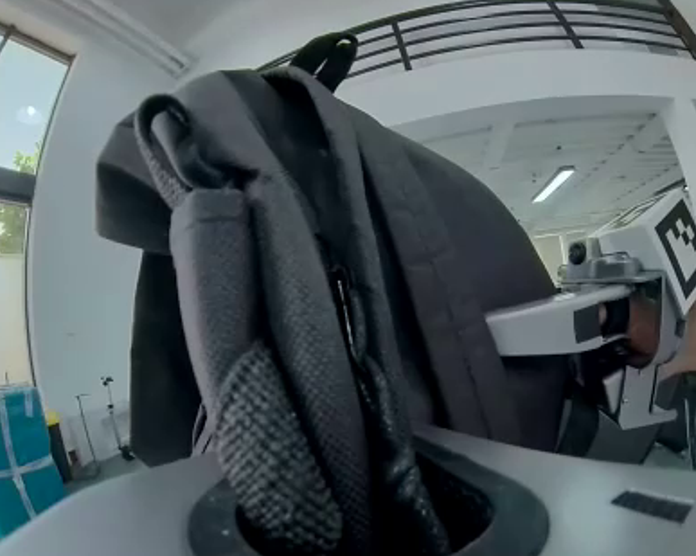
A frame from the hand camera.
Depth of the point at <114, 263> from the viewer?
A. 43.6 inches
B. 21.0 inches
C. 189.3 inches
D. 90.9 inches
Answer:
D
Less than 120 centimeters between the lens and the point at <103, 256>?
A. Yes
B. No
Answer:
B
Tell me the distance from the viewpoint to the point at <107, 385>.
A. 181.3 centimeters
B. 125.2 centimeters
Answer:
A
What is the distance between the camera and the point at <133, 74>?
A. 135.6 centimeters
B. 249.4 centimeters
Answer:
B
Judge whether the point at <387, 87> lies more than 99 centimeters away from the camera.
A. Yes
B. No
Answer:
A
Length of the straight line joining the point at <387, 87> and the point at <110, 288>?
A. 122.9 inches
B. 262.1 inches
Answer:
A
